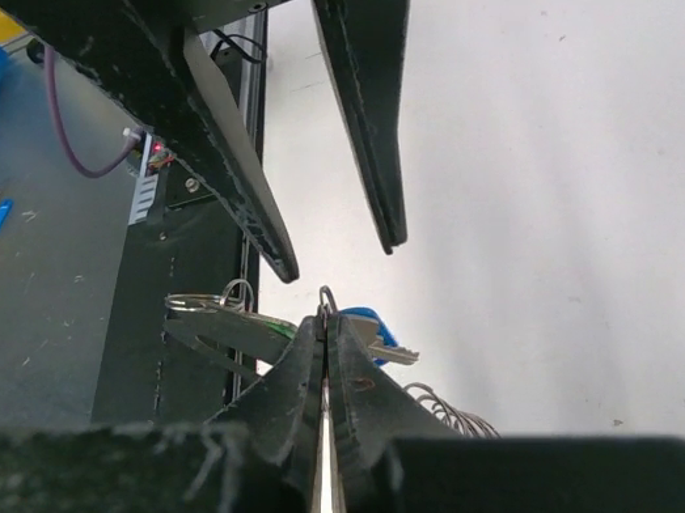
The real-world distance between point <468, 496> and point <50, 344> is approximately 569 mm.
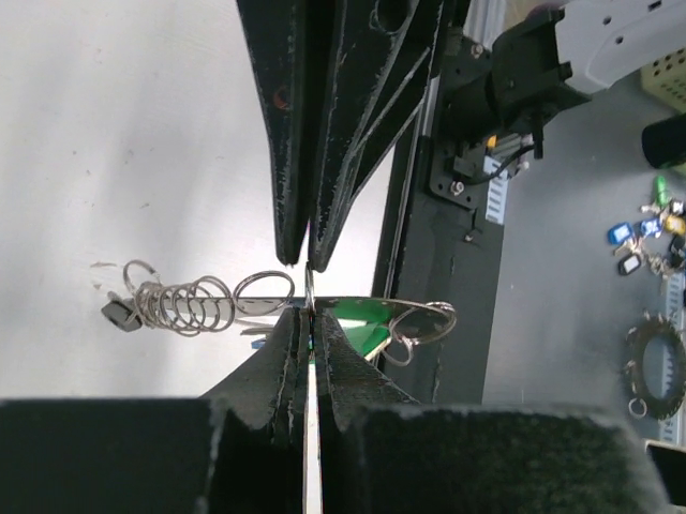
The real-world distance between point <551, 221> and point <317, 23> is approximately 539 mm.
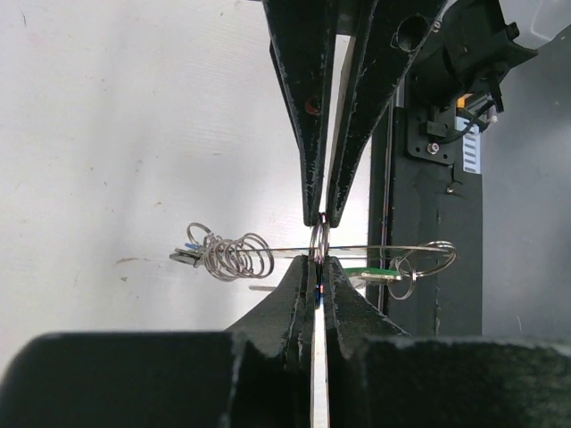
The real-world distance between point <80, 128> and point <17, 45> is approximately 89 mm.
